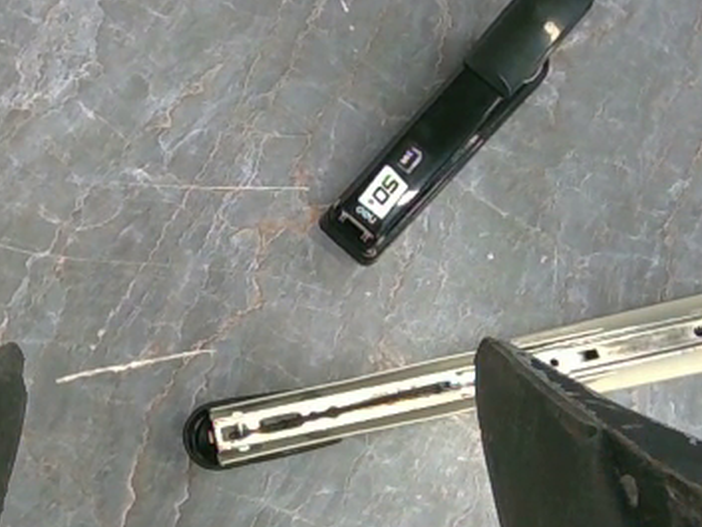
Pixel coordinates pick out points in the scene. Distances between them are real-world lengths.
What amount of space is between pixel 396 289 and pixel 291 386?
0.067 meters

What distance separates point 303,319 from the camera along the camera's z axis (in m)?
0.354

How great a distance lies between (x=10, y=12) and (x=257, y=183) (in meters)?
0.149

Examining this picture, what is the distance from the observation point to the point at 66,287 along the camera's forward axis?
33.6 cm

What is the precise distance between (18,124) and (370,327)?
190 millimetres

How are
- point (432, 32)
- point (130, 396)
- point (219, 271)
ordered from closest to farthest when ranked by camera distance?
point (130, 396) < point (219, 271) < point (432, 32)

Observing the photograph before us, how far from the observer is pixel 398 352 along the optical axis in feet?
1.179

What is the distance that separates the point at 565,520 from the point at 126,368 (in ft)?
0.840

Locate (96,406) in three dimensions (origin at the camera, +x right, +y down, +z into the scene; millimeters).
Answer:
(-110, 62, 326)

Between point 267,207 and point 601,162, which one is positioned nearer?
point 267,207

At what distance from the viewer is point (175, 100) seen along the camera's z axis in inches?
14.56

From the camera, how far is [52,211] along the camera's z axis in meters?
0.344

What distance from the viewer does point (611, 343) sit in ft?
1.160

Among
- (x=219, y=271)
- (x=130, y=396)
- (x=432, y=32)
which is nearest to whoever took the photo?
(x=130, y=396)

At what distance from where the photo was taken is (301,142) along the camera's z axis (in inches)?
14.85

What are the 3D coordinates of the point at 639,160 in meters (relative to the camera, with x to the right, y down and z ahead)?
(0.144, -0.052, 0.411)

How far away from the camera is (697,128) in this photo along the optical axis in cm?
42.3

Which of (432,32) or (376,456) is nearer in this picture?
(376,456)

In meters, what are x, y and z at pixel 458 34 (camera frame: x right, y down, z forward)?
(0.054, -0.118, 0.410)

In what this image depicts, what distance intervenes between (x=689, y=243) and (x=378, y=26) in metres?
0.188

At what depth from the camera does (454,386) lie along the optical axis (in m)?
0.342

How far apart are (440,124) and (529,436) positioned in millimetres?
233
